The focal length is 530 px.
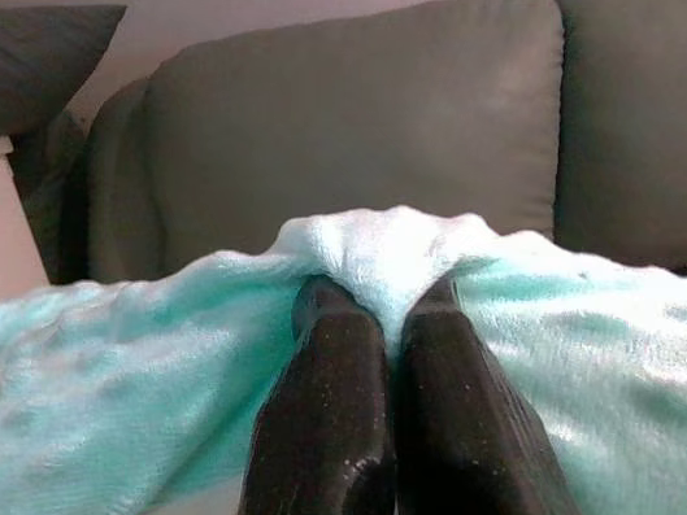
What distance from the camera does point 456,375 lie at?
66 millimetres

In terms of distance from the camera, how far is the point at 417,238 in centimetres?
10.6

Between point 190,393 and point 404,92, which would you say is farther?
point 404,92

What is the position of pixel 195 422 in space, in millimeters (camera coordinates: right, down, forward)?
(-28, 32, 101)

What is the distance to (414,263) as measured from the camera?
0.096 m

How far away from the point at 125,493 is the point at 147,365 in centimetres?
2.4

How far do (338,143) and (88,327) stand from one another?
48.7 centimetres

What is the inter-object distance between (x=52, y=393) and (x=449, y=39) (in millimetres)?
592

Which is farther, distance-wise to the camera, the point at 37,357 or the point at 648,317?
the point at 37,357

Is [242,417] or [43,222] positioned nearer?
[242,417]

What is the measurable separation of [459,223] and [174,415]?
70 mm

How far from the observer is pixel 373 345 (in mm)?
70

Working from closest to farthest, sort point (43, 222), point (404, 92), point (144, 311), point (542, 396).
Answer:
1. point (542, 396)
2. point (144, 311)
3. point (404, 92)
4. point (43, 222)

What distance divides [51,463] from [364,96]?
0.548 metres

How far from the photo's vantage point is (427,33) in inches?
24.09

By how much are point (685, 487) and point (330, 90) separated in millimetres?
580

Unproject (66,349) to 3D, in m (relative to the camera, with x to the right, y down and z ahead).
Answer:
(-0.069, 0.023, 0.131)

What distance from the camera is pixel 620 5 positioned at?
0.590m

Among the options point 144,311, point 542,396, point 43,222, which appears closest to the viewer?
point 542,396

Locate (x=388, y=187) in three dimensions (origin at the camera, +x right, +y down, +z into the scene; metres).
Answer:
(0.051, -0.077, 0.586)

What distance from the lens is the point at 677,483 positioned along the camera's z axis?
74mm

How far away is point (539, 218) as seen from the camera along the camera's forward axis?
0.620 meters

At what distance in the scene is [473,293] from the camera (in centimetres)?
10.7
